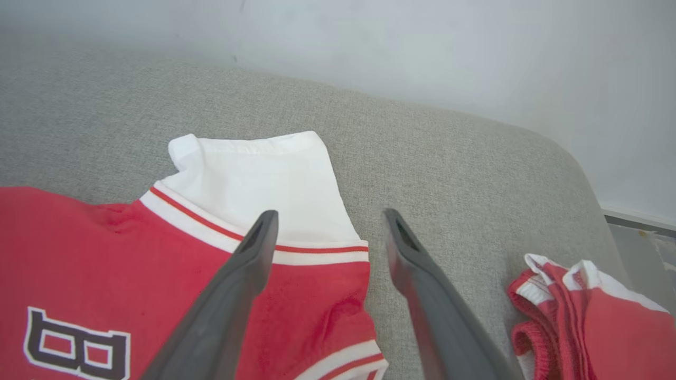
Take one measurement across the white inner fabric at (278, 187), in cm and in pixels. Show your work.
True span ≈ 11.9 cm
Edge pixels: (173, 190), (337, 186)
Span in the image = √((337 − 173)² + (190 − 186)²) = 164 px
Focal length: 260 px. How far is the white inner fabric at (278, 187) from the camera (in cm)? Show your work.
Depth = focal length × true span / span in the image = 260 × 11.9 / 164 = 18.9 cm
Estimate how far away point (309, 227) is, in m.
0.190
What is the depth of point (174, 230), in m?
0.168
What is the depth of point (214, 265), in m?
0.165
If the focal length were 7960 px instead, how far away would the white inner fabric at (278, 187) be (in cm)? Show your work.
Depth = focal length × true span / span in the image = 7960 × 11.9 / 164 = 577.6 cm
